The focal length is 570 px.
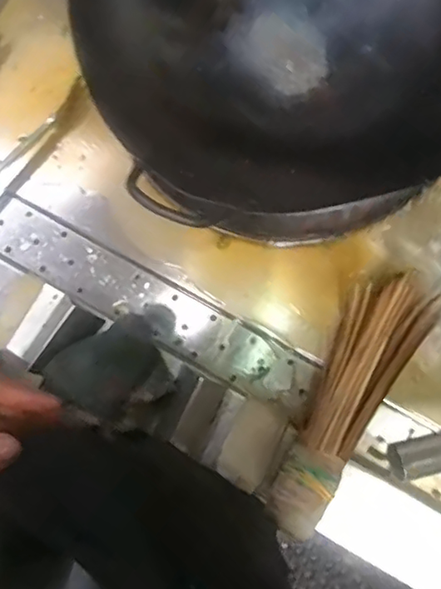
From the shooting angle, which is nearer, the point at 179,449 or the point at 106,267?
the point at 179,449

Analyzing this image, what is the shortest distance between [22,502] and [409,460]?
35.8cm

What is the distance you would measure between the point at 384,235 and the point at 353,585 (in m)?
1.048

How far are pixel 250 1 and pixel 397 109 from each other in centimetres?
19.7

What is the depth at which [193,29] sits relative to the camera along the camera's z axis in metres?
0.583

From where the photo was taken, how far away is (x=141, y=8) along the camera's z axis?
1.800 ft

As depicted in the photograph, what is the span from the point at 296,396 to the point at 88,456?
0.769ft

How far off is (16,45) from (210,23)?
283 mm

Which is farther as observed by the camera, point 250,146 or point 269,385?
point 269,385

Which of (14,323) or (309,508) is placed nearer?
(309,508)

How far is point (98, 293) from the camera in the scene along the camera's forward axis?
0.692 m

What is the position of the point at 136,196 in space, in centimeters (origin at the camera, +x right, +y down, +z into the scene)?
(-7.1, -8.5, 48.5)

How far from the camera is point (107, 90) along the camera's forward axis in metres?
0.528

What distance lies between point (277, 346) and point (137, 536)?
242 mm

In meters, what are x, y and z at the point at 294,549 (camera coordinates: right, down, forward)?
(0.173, 0.589, 1.409)

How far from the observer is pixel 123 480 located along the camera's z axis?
1.946 feet

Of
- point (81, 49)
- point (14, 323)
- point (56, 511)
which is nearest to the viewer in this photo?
point (81, 49)

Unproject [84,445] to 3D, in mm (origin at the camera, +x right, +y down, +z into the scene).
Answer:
(-134, 146, 588)

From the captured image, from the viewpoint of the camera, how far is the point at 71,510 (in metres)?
0.571

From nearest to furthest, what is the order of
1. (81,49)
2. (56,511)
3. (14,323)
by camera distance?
(81,49), (56,511), (14,323)

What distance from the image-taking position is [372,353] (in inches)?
23.42

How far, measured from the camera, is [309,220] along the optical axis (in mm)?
603

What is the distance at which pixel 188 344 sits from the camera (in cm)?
67.8
